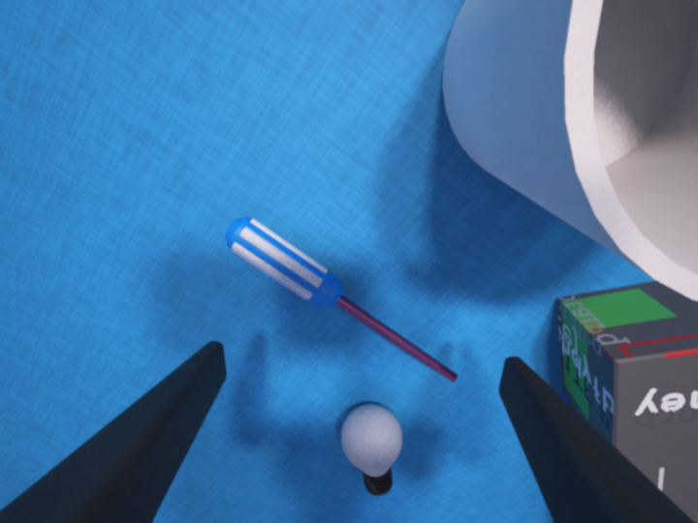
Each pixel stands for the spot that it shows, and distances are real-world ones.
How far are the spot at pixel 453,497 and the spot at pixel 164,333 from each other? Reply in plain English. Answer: The estimated distance from the spot at pixel 164,333 to the spot at pixel 453,497 is 17.2 cm.
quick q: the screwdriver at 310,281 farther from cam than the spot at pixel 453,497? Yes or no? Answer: no
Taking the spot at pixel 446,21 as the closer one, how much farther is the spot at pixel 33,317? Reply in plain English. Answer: Compared with the spot at pixel 446,21, the spot at pixel 33,317 is farther from the lens by 5.8 cm.
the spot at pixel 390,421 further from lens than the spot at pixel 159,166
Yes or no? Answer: yes
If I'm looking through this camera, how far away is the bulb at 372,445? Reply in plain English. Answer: Relative to the camera, the bulb at 372,445 sits at a depth of 15.3 cm.
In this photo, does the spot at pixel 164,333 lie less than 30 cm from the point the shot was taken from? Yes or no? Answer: yes
